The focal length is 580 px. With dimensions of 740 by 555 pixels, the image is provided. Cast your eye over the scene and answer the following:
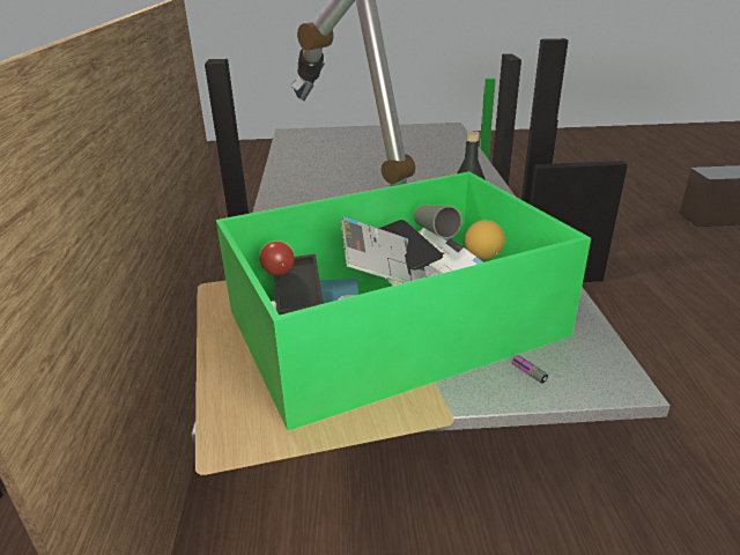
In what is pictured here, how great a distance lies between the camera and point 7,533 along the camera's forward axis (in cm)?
184.9

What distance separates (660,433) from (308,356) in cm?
178.6

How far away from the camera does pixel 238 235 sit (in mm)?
1190

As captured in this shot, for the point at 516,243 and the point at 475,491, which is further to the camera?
the point at 475,491

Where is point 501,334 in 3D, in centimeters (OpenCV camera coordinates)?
(24.3, 10.6, 107.9)

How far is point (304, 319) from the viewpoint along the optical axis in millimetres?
873

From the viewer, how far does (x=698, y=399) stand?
2320mm

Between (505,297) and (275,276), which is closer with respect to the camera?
(505,297)

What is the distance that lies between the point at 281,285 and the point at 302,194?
0.759m

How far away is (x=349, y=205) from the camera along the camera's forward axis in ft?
4.164

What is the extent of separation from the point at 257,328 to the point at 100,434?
582 mm

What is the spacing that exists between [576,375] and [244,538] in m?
1.248

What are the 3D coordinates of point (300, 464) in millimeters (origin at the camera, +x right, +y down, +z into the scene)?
(-249, 665, 2072)

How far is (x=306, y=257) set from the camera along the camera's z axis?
1193mm

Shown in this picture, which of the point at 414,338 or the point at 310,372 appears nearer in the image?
the point at 310,372

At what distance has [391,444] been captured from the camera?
214.4cm

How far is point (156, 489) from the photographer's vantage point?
167.5 cm
